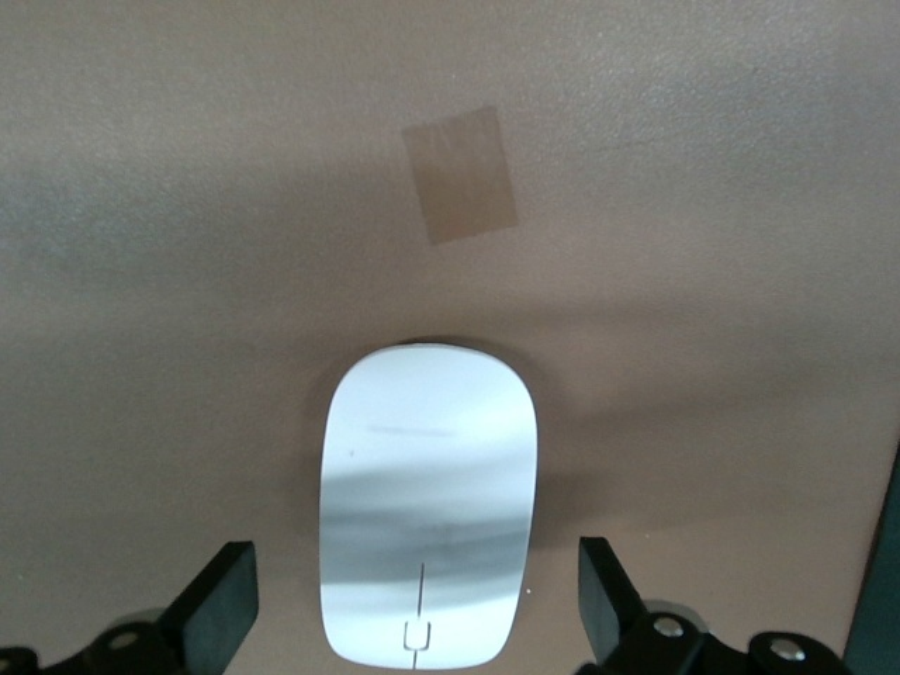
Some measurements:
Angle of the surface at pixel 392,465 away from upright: 83°
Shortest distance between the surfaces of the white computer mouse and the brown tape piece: 2.7 cm
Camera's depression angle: 73°
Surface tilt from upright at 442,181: 90°
